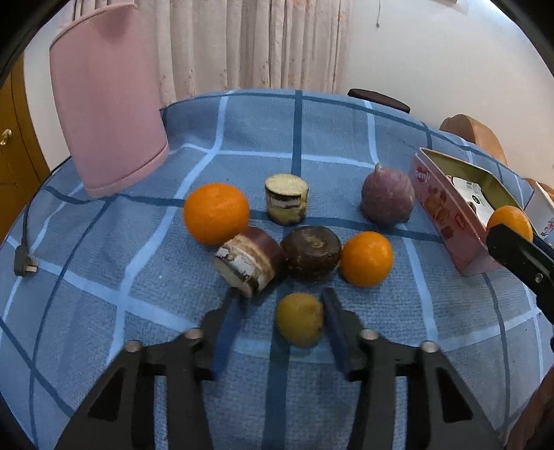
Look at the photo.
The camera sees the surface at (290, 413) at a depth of 3.2 inches.
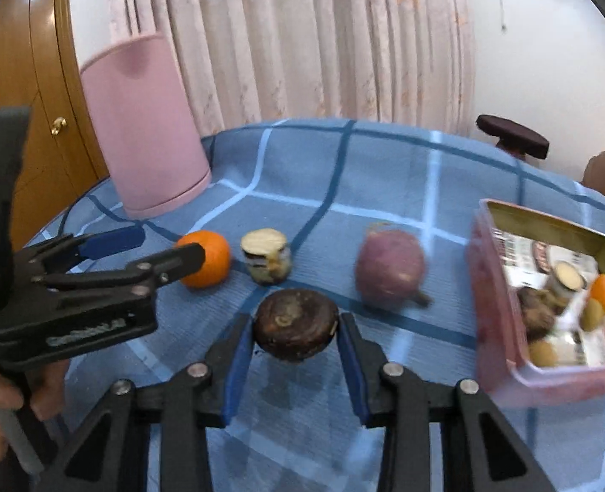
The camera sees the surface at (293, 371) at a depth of 5.3 inches.
